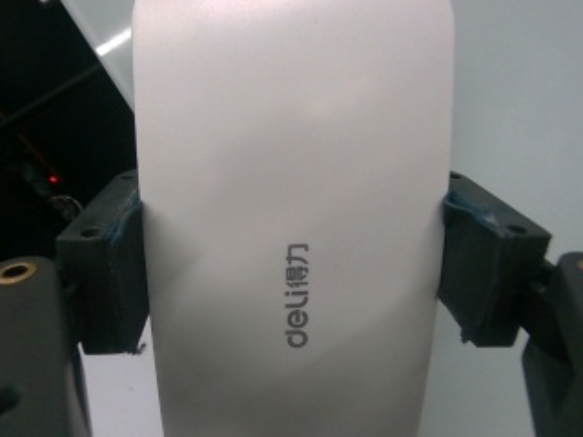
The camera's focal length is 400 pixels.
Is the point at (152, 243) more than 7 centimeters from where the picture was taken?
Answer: yes
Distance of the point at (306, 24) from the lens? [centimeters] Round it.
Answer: 8 centimeters
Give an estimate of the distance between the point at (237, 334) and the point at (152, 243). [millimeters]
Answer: 30 millimeters
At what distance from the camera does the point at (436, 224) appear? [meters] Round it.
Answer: 0.09 meters
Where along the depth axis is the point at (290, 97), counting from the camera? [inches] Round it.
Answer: 3 inches
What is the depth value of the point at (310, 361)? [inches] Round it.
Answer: 4 inches
